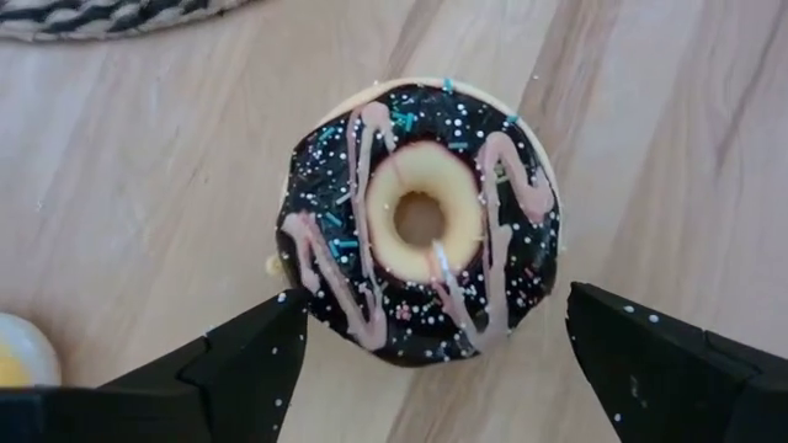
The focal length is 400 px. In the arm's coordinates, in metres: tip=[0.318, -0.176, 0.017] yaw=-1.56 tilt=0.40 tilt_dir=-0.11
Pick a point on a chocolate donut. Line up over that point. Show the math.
Chocolate donut: at (419, 222)
Going straight down, the gripper lands at: (434, 295)
Error right in the picture ≈ -0.005 m
Error up in the picture ≈ 0.020 m
Picture right, in the arm's axes = (cos(yaw), sin(yaw)) = (cos(-1.56), sin(-1.56)) = (0.011, -1.000)
Picture up, in the arm's axes = (-sin(yaw), cos(yaw)) = (1.000, 0.011)
Move = error right * picture right + error up * picture up = -0.005 * (0.011, -1.000) + 0.020 * (1.000, 0.011) = (0.020, 0.005) m
Goal = tip + move = (0.318, -0.176) + (0.020, 0.005) = (0.338, -0.171) m
Length of the move = sqrt(0.020^2 + 0.005^2) = 0.021 m
Lined up before moving (within 0.02 m)? 0.021 >= 0.02, so no
